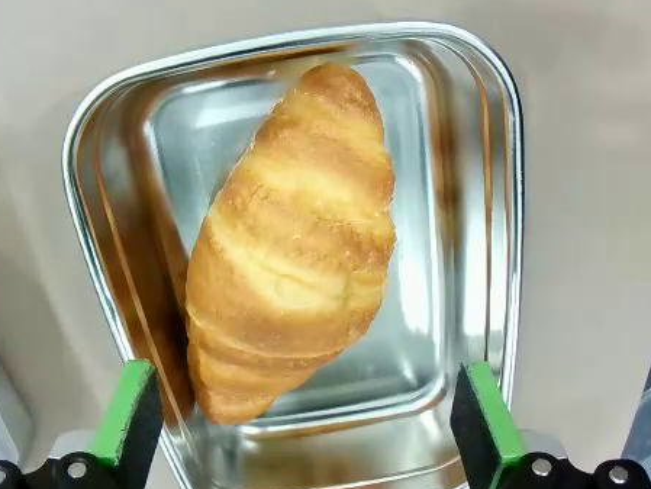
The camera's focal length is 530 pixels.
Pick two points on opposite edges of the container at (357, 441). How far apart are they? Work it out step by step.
Physical size ≈ 12.8 cm
Edge pixels: (105, 310), (520, 241)
Size in the image = √((520 - 105)² + (310 - 241)²) = 421 px
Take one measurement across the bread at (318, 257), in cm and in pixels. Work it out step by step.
Physical size ≈ 6.2 cm
Edge pixels: (206, 217), (385, 282)
Size in the image = √((385 - 206)² + (282 - 217)²) = 190 px
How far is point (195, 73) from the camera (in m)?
0.170
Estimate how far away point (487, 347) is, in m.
0.182
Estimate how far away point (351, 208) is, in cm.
15.7
